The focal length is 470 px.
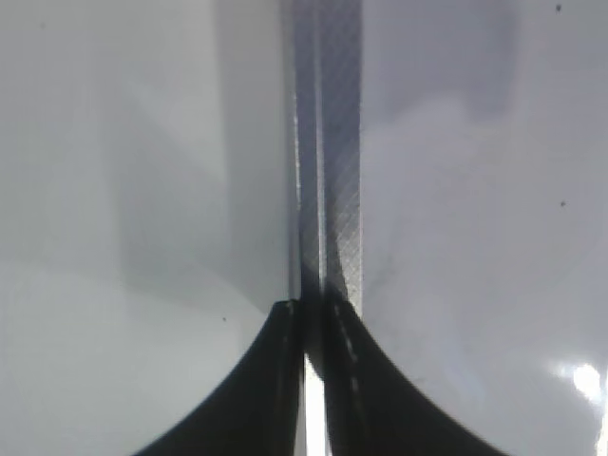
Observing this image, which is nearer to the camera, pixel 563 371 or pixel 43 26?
pixel 43 26

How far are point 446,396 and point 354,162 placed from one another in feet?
0.232

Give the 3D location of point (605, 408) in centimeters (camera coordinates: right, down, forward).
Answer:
(9.2, 6.0, 14.4)

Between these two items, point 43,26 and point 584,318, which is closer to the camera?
point 43,26

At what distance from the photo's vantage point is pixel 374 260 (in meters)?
0.115

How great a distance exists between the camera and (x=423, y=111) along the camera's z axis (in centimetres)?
11.1

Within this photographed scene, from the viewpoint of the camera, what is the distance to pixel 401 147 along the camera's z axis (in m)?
0.110

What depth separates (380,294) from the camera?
0.117m

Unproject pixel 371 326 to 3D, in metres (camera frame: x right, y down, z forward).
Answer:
(0.017, 0.029, 0.120)

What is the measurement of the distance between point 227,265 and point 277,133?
38 mm

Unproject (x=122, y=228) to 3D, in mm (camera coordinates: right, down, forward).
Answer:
(-46, 4, 118)

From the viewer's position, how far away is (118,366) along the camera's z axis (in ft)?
0.418

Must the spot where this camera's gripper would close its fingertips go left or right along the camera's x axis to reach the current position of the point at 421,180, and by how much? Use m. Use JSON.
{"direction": "right", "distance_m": 0.026}

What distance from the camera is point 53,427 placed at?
13.0cm

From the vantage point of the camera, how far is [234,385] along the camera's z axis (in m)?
0.079

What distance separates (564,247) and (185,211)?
9.8 centimetres

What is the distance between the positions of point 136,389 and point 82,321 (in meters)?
0.025

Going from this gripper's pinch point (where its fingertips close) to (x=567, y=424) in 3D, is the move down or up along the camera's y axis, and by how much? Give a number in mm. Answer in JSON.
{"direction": "down", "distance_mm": 25}

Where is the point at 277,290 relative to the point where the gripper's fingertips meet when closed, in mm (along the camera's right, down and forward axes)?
(-10, -14, 8)

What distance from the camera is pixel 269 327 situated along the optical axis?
100mm

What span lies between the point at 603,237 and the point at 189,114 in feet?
0.364

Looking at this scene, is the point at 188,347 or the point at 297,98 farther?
the point at 188,347

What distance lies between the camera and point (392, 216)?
114mm

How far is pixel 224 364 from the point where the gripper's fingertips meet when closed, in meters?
0.029

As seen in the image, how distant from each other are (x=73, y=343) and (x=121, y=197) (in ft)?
0.138
